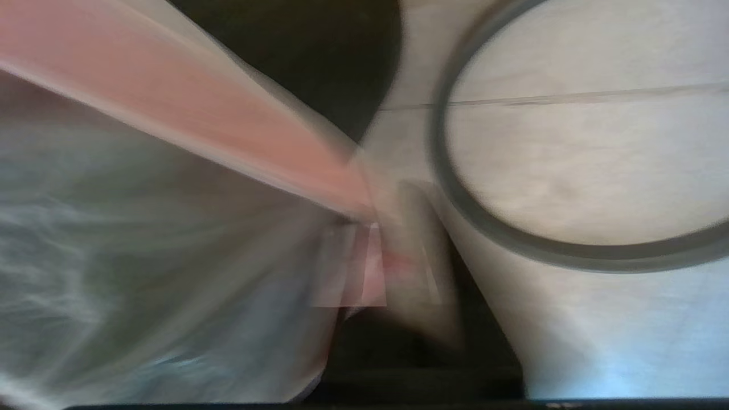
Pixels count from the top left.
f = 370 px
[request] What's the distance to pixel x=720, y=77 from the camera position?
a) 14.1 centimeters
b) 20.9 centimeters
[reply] b
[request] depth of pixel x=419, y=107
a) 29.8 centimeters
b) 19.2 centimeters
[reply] a
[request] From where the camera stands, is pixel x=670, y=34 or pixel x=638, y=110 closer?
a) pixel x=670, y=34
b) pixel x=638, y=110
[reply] a
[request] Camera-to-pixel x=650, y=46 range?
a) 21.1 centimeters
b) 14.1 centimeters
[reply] a
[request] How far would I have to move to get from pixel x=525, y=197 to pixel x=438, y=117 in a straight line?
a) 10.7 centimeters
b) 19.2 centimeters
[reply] a
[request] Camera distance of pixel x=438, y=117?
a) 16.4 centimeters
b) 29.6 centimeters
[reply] b
